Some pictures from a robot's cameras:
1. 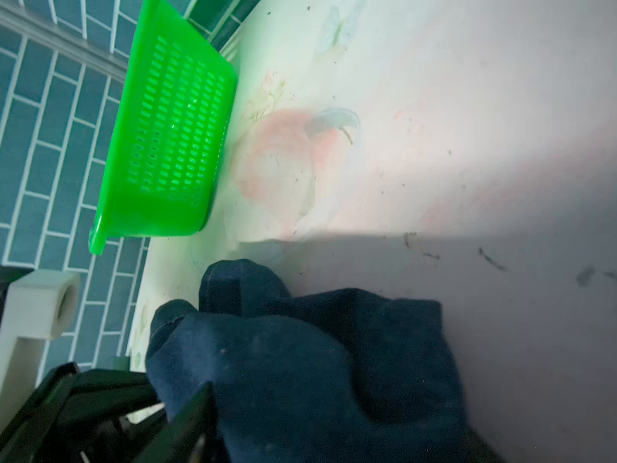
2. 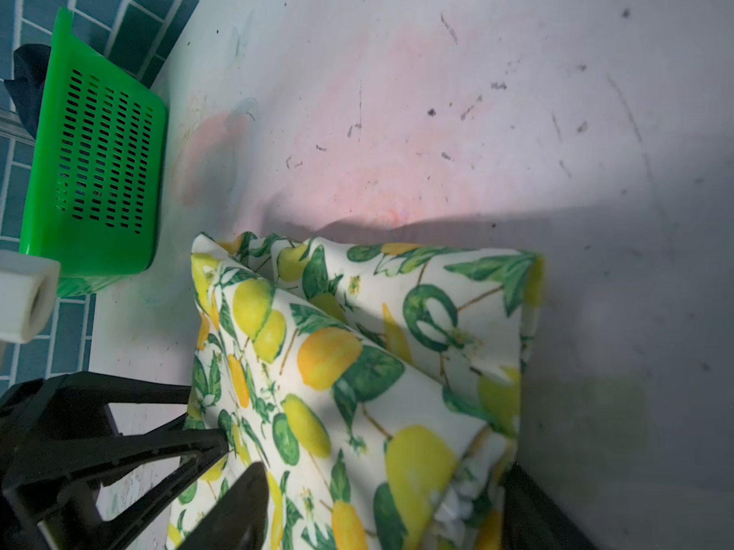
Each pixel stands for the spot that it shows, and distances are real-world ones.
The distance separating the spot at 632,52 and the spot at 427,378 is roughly 95 mm.
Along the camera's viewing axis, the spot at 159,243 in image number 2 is 343 mm out.
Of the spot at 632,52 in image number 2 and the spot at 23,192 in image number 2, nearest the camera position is the spot at 632,52 in image number 2.
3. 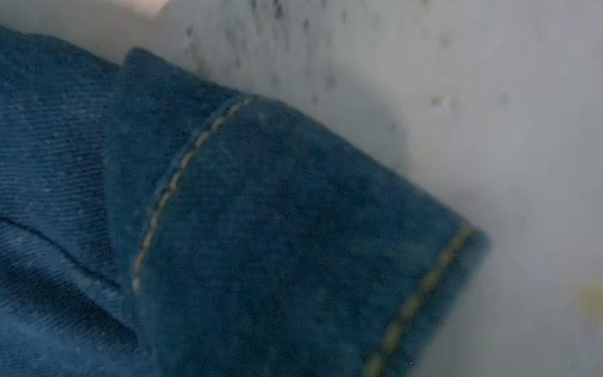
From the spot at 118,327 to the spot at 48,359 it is 27 mm.
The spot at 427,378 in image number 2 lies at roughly 82 mm from the camera.
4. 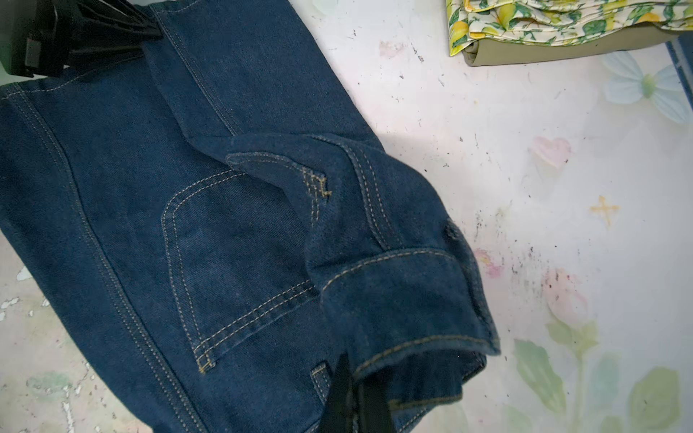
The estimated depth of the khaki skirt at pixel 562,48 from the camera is 259 mm.
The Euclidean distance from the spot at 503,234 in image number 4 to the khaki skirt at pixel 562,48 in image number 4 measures 207 mm.
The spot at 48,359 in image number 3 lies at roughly 104 mm from the camera.
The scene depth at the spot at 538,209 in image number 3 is 85 mm.
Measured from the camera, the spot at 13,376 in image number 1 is 114 mm away.
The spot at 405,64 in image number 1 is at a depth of 132 mm.
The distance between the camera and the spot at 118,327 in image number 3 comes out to 100 mm.
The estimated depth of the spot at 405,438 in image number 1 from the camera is 71 mm.
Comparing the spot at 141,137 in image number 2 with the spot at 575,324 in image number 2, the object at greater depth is the spot at 141,137 in image number 2.
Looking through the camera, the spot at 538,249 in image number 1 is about 80 mm away.
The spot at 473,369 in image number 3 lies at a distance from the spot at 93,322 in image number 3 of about 95 mm.
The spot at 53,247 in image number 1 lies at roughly 511 mm from the camera.
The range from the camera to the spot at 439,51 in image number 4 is 275 mm.
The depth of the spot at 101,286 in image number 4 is 196 mm.
